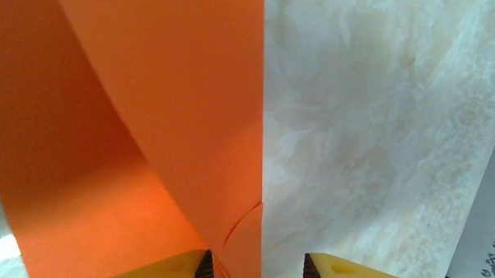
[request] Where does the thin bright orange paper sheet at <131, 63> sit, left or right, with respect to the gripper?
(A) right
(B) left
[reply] B
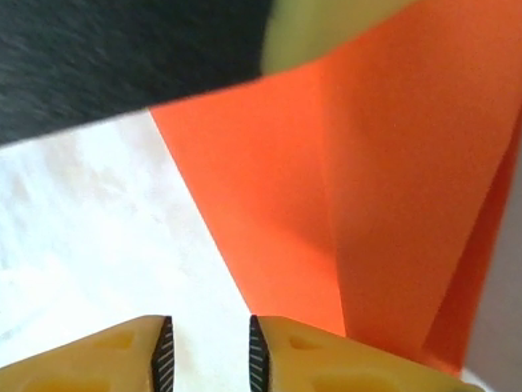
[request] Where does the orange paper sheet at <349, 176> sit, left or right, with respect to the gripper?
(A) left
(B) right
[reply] B
